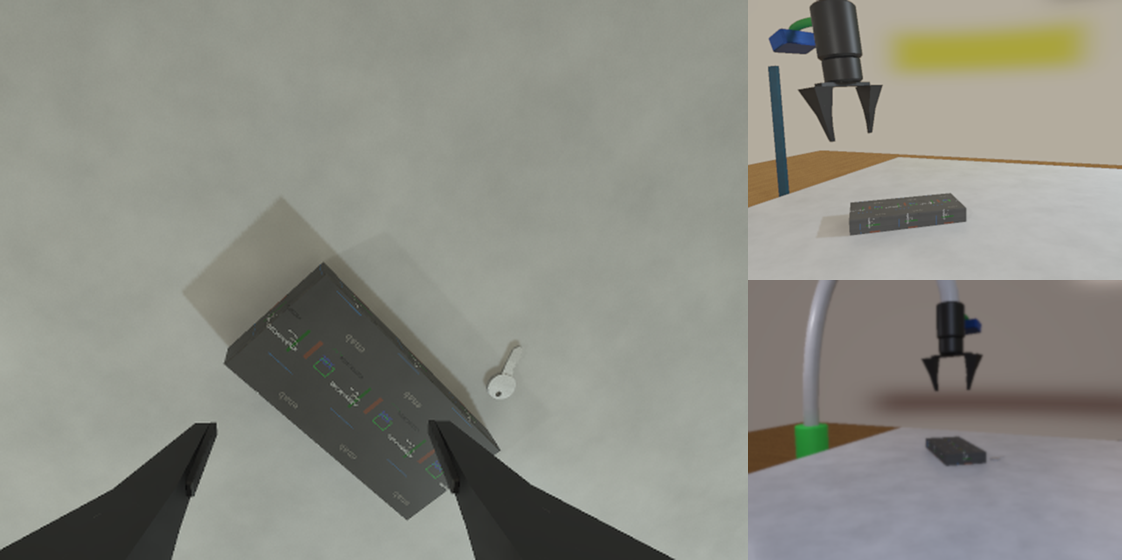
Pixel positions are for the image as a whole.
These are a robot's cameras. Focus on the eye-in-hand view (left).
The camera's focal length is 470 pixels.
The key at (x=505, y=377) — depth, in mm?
315 millimeters
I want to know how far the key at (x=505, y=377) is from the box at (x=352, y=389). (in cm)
10.5 centimeters
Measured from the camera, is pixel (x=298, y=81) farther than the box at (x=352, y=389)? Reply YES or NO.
NO
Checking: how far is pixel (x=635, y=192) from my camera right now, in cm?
29.1 centimeters
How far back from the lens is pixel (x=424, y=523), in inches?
13.8 inches
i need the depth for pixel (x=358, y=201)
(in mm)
264 millimeters
